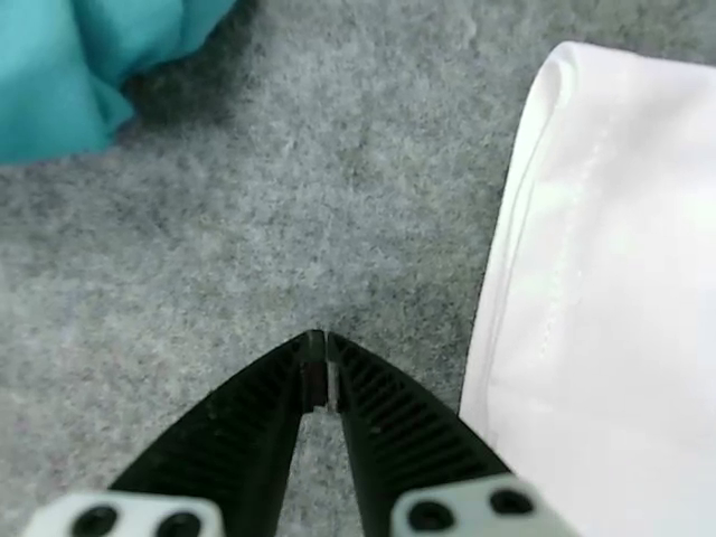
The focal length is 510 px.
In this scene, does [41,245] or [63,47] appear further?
[41,245]

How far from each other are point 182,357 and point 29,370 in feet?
0.129

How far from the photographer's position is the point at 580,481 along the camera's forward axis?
0.452 ft

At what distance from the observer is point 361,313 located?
13.3cm

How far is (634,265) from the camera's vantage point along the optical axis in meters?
0.131

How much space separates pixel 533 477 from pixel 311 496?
2.35 inches

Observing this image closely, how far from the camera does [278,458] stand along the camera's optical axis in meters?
0.093

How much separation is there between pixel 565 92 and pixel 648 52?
22mm

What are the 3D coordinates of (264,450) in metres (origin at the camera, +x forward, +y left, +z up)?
(0.089, 0.014, -0.033)

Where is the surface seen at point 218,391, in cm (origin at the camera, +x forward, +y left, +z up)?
(10.4, 2.6, -2.6)

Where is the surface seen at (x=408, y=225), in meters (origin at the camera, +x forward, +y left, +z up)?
(0.130, -0.016, 0.009)

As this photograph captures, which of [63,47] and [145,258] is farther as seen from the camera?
[145,258]

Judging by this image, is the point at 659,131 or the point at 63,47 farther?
the point at 659,131

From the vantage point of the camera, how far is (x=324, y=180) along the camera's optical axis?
0.128 metres

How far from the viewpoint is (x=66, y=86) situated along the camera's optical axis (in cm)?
8.5

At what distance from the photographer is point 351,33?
0.405ft

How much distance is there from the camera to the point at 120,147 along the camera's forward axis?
125 mm

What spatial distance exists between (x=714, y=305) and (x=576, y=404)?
0.142 feet

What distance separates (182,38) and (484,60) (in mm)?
70

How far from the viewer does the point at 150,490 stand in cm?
7.8

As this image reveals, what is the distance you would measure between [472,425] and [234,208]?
0.084 m
